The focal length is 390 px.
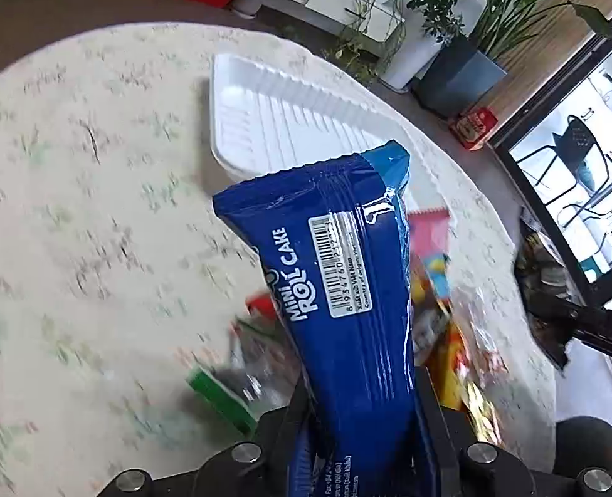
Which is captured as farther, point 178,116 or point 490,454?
point 178,116

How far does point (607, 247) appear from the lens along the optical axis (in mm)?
2725

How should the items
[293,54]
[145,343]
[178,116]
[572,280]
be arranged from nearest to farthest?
[145,343], [178,116], [293,54], [572,280]

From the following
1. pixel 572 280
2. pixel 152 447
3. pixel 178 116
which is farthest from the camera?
pixel 572 280

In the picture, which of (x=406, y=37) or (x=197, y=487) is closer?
(x=197, y=487)

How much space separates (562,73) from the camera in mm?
2145

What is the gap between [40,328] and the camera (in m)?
0.17

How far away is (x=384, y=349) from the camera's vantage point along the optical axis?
8.6 cm

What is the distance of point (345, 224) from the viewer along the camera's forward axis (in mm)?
84

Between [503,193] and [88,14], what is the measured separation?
8.033 ft

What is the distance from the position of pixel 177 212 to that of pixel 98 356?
11.8 cm

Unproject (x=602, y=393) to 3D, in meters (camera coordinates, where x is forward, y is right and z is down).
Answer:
(1.428, 1.481, 0.720)

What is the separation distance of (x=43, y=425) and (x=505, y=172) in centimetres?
291.7

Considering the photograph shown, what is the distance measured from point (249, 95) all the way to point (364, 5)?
1800mm

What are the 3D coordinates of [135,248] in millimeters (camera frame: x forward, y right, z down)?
(228, -108, -2)

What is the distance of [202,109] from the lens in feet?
1.15

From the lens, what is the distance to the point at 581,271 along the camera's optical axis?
198.4 centimetres

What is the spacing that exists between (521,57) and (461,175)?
2.27 m

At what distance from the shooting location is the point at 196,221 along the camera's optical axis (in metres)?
0.27

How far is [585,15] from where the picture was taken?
1.32 meters

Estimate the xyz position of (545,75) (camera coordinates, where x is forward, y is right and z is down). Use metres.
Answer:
(2.089, 1.568, -1.236)

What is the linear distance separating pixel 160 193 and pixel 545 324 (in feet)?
1.00

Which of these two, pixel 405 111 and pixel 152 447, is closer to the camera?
pixel 152 447
